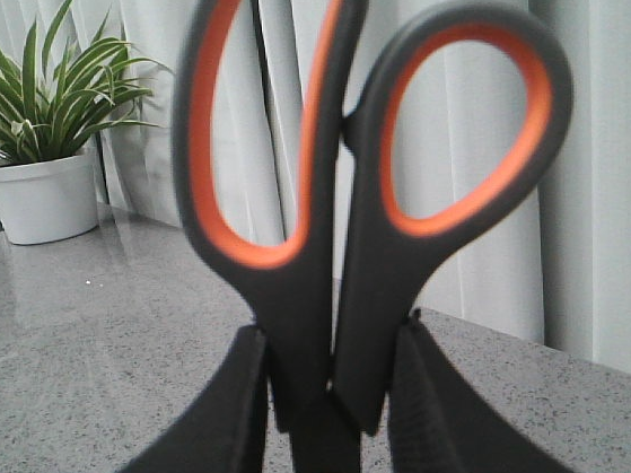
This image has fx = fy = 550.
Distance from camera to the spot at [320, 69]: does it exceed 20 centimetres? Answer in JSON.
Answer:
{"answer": false}
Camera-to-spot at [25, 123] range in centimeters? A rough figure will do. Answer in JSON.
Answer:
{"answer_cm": 85}
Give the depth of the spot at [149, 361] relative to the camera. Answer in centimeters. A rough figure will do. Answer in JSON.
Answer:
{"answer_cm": 50}
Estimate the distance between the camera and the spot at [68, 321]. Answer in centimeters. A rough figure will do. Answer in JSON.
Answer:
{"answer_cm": 61}
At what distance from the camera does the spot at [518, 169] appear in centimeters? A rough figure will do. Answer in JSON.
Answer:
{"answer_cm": 10}
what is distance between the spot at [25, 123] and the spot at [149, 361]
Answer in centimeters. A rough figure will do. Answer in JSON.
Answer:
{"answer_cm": 53}
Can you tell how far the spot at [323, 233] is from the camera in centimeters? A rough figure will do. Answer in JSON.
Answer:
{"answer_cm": 10}
